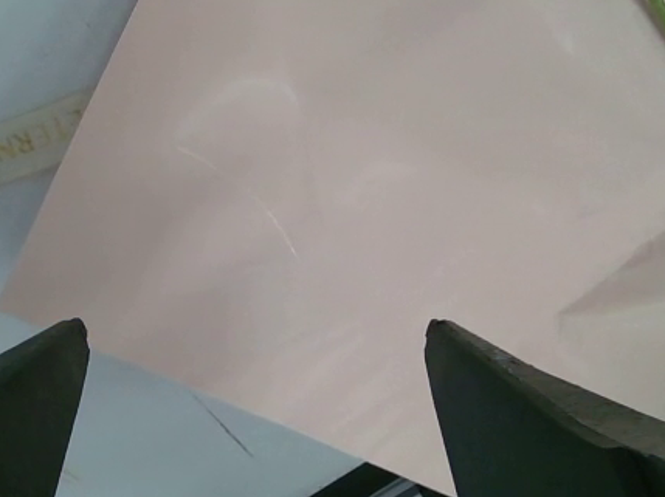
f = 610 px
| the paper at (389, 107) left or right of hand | right |
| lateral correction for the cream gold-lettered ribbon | left |
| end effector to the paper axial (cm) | 13.1 |
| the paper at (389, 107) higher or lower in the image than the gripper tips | higher |
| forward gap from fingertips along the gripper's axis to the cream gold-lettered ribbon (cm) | 11.6 |
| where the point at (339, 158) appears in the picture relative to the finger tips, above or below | above |
